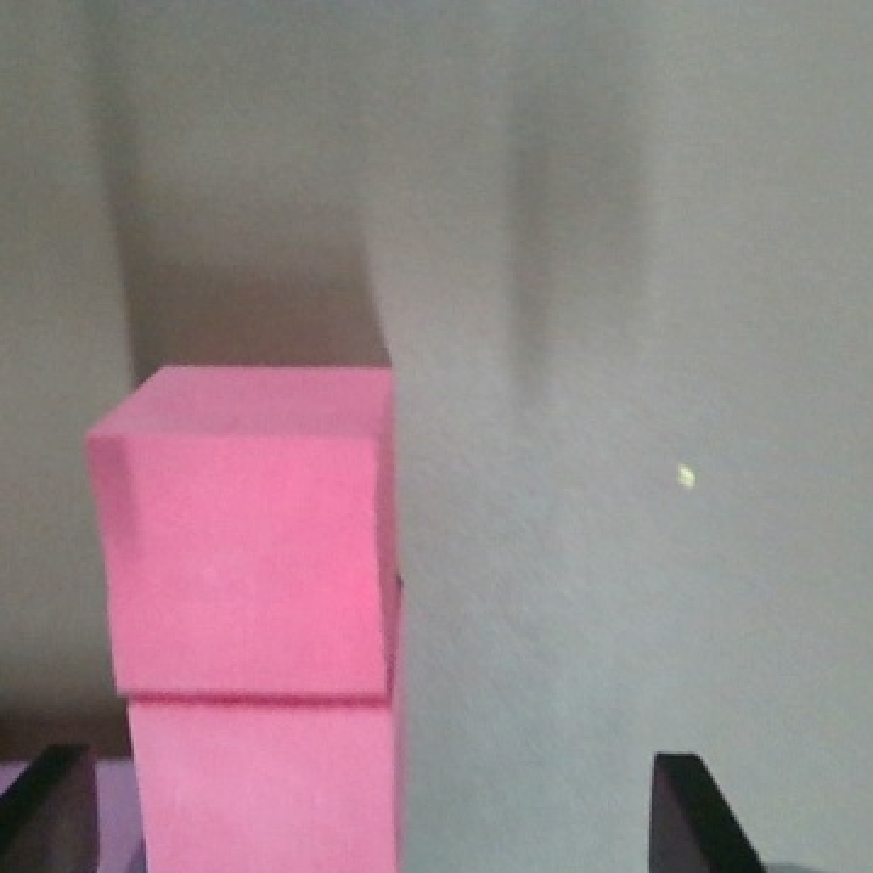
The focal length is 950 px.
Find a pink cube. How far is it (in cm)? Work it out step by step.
Pixel: (268, 798)
Endpoints: (145, 810), (400, 808)
Apparent span = √((400 - 145)² + (810 - 808)²) = 255 px
Physical span ≈ 5.6 cm
Distance = focal length × physical span / apparent span = 950 × 5.6 / 255 = 20.9 cm
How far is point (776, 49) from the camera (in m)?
0.22
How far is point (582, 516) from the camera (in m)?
0.26
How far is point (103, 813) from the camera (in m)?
0.26
